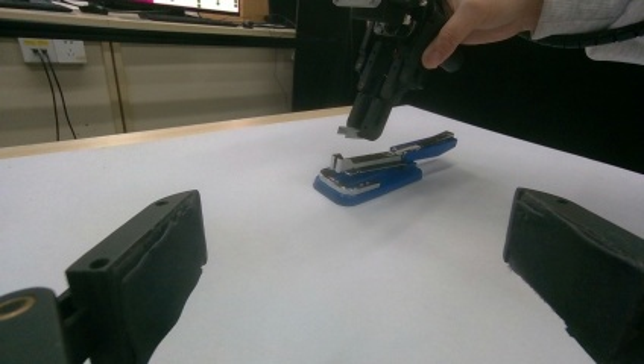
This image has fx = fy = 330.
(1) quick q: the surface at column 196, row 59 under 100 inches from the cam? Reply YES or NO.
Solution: YES
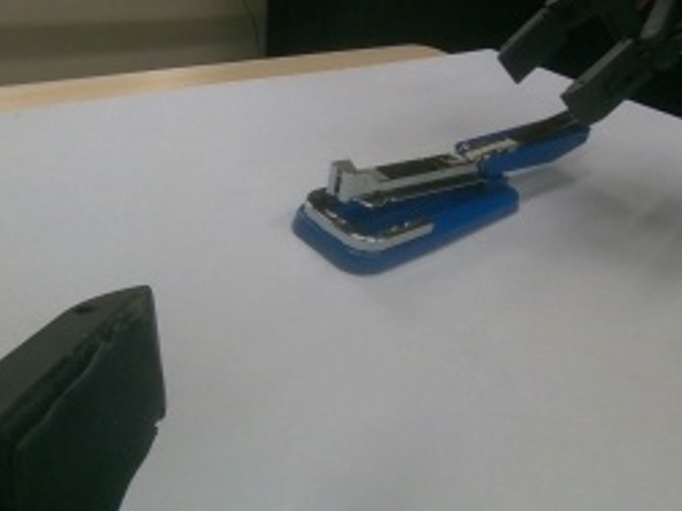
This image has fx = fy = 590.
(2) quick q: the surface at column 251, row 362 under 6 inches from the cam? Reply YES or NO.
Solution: NO
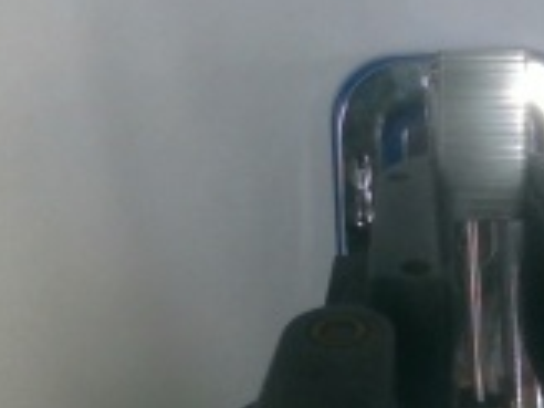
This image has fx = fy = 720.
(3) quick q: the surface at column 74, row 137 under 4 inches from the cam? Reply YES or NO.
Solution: NO
